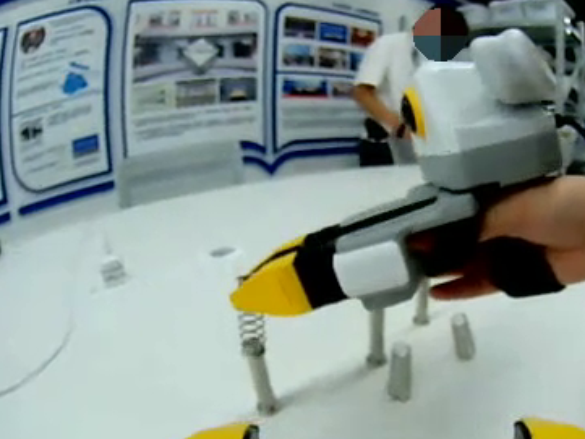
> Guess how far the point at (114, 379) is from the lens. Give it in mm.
About 251 millimetres
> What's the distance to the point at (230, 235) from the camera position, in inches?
About 24.0 inches
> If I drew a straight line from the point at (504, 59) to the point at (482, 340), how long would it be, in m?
About 0.240 metres
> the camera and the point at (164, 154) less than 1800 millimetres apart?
Yes
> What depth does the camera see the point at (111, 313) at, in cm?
About 36.5 centimetres
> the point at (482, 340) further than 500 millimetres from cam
No
